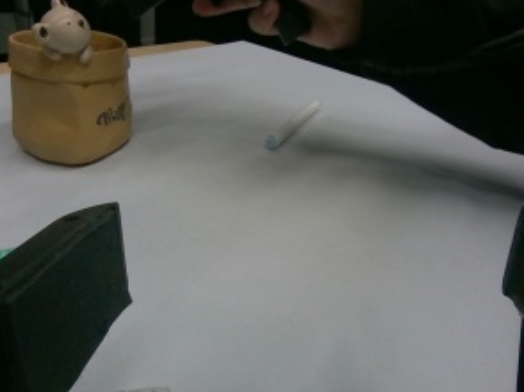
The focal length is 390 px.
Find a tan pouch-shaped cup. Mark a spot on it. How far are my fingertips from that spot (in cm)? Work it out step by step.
Where the fingertips would meet: at (310, 229), depth ≈ 11.4 cm
Tan pouch-shaped cup: at (68, 93), depth ≈ 25.3 cm
Ahead = object depth - fingertip depth = 25.3 - 11.4 = 13.9 cm
Right of the fingertips ≈ -14.7 cm
Down from the fingertips ≈ -8.0 cm
Total distance = sqrt(ahead^2 + right^2 + down^2) = sqrt(13.9^2 + (-14.7)^2 + (-8.0)^2) = 21.8 cm
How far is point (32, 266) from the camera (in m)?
0.063
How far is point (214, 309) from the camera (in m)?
0.192
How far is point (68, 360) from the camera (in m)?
0.070
